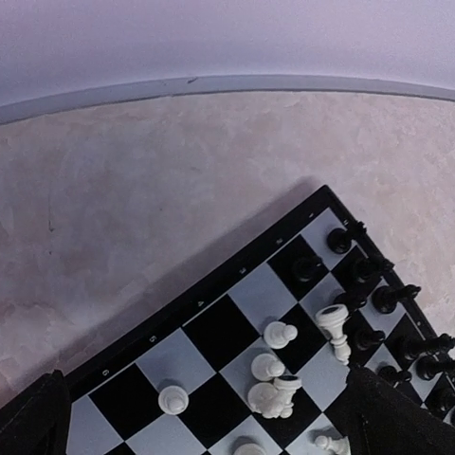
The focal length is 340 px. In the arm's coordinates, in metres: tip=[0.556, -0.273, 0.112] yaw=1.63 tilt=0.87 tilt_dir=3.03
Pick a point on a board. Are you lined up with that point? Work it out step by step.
Board: pixel (198, 345)
Where the gripper would land if lowered vertically: (176, 380)
Error right in the picture ≈ 0.012 m
Error up in the picture ≈ 0.019 m
Picture right, in the arm's axes = (cos(yaw), sin(yaw)) = (cos(1.63), sin(1.63)) = (-0.059, 0.998)
Picture up, in the arm's axes = (-sin(yaw), cos(yaw)) = (-0.998, -0.059)
Move = error right × picture right + error up × picture up = 0.012 × (-0.059, 0.998) + 0.019 × (-0.998, -0.059) = (-0.020, 0.011) m
Target = tip + move = (0.556, -0.273) + (-0.020, 0.011) = (0.536, -0.262) m
Length of the move = √((-0.020)² + 0.011²) = 0.023 m
Lined up (within 0.02 m)? 0.023 ≥ 0.02, so no
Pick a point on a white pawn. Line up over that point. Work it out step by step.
White pawn: pixel (279, 334)
Where the gripper would land if lowered vertically: (176, 380)
Error right in the picture ≈ 0.055 m
Error up in the picture ≈ 0.024 m
Picture right, in the arm's axes = (cos(yaw), sin(yaw)) = (cos(1.63), sin(1.63)) = (-0.059, 0.998)
Picture up, in the arm's axes = (-sin(yaw), cos(yaw)) = (-0.998, -0.059)
Move = error right × picture right + error up × picture up = 0.055 × (-0.059, 0.998) + 0.024 × (-0.998, -0.059) = (-0.027, 0.053) m
Target = tip + move = (0.556, -0.273) + (-0.027, 0.053) = (0.529, -0.220) m
Length of the move = √((-0.027)² + 0.053²) = 0.059 m
Lined up to begin with (within 0.02 m)? 0.059 ≥ 0.02, so no
